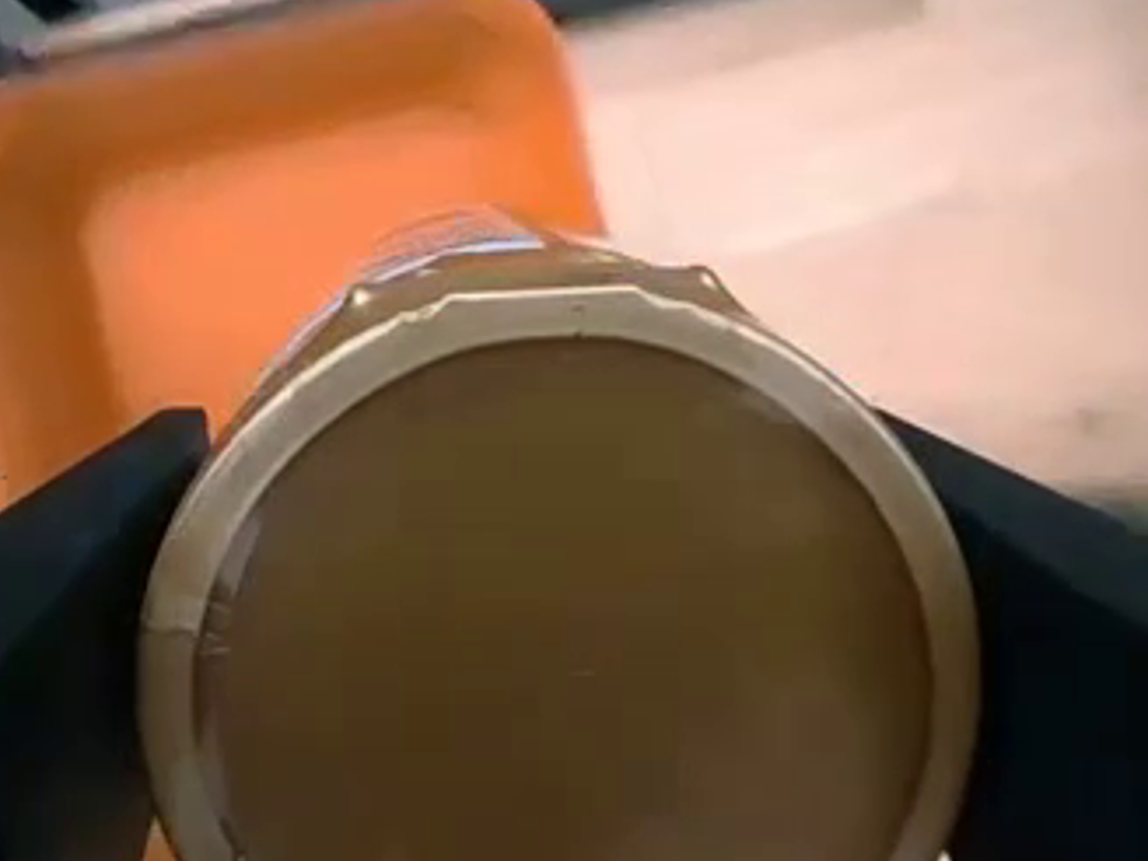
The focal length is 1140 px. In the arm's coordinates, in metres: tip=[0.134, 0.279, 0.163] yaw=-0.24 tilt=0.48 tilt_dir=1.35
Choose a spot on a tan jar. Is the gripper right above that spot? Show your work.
Tan jar: at (558, 621)
Where the gripper would land: (512, 478)
Gap right in the image: about 0.001 m
Gap up in the image: about -0.008 m
Image right, in the arm's axes = (cos(yaw), sin(yaw)) = (cos(-0.24), sin(-0.24)) = (0.971, -0.238)
Image up, in the arm's axes = (-sin(yaw), cos(yaw)) = (0.238, 0.971)
Move = gap right * image right + gap up * image up = 0.001 * (0.971, -0.238) + (-0.008) * (0.238, 0.971) = (-0.001, -0.008) m
Goal = tip + move = (0.134, 0.279) + (-0.001, -0.008) = (0.133, 0.271) m
Distance to move = sqrt((-0.001)^2 + (-0.008)^2) = 0.008 m
Lined up (within 0.02 m)? 0.008 < 0.02, so yes
